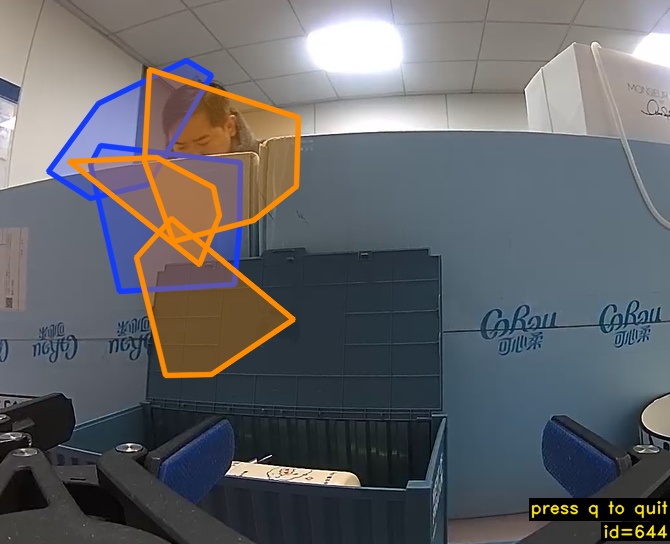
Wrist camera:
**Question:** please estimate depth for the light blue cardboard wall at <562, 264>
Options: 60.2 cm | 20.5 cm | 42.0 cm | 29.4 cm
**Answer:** 29.4 cm

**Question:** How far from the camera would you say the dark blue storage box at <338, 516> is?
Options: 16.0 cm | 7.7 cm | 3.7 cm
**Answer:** 16.0 cm

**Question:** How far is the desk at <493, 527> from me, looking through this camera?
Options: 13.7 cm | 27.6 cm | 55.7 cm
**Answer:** 27.6 cm

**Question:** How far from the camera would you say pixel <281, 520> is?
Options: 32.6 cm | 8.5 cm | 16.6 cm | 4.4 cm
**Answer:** 16.6 cm

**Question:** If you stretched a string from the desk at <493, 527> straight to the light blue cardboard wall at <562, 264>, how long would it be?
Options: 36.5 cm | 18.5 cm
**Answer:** 18.5 cm

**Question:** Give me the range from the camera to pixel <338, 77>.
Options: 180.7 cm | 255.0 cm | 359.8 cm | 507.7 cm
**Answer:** 359.8 cm

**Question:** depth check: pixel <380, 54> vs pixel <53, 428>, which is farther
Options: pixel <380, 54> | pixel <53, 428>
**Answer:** pixel <380, 54>

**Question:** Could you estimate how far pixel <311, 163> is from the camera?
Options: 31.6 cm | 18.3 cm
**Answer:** 31.6 cm

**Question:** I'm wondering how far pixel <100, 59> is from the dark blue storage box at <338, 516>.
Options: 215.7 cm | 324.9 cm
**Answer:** 324.9 cm

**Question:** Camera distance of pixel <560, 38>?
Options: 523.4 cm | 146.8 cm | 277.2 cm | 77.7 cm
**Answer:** 277.2 cm

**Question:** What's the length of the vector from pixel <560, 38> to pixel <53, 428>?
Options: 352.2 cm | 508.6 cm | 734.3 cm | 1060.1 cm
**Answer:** 352.2 cm

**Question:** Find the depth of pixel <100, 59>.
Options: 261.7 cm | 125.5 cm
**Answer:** 261.7 cm

